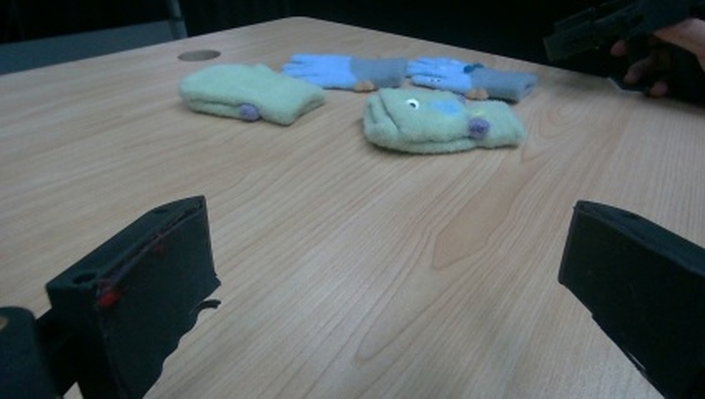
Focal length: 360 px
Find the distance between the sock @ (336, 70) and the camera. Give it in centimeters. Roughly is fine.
37 centimeters
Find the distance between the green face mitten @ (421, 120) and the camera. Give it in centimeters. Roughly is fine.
25 centimeters
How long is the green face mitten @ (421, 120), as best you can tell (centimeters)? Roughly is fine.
12 centimeters
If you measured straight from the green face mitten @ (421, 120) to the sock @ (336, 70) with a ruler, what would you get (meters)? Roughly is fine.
0.15 meters
